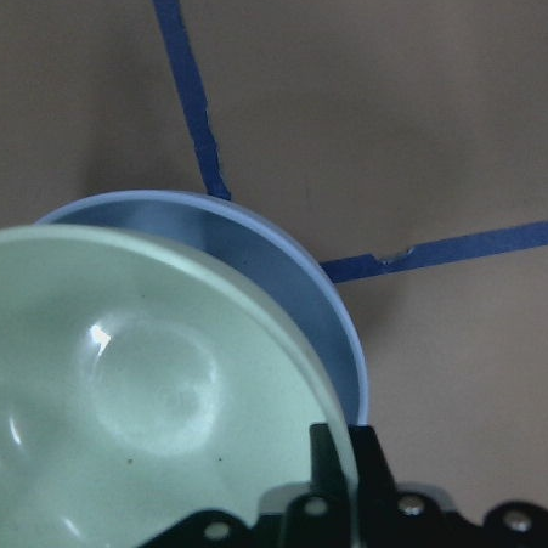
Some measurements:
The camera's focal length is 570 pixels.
The depth of the blue bowl near (320, 298) is 22 cm.
The green bowl near (118, 390) is located 9 cm from the end effector's fingertips.
Aligning the claw with the blue bowl near (320, 298) in the gripper's frame takes 1 cm left and 4 cm up.
